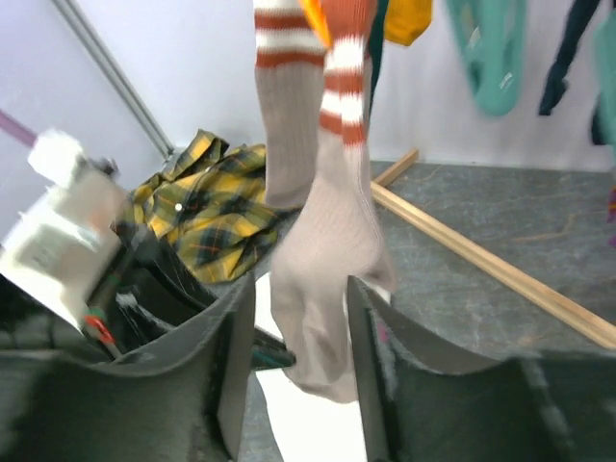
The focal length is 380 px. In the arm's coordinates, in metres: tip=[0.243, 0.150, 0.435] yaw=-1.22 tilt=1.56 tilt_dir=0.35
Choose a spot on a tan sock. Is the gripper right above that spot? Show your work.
Tan sock: at (334, 243)
Spot straight below the gripper: (394, 458)
Error right in the picture: about 0.009 m, ignoring height (the point only appears left of the landing spot because of the viewpoint)
Error up in the picture: about 0.044 m
Picture right, in the arm's axes = (cos(yaw), sin(yaw)) = (cos(-1.22), sin(-1.22)) = (0.344, -0.939)
Picture up, in the arm's axes = (-sin(yaw), cos(yaw)) = (0.939, 0.344)
Move = error right * picture right + error up * picture up = 0.009 * (0.344, -0.939) + 0.044 * (0.939, 0.344) = (0.044, 0.007) m
Goal = tip + move = (0.243, 0.150) + (0.044, 0.007) = (0.287, 0.157) m
Distance to move = sqrt(0.044^2 + 0.007^2) = 0.045 m
Lined up (within 0.02 m)? 0.045 >= 0.02, so no
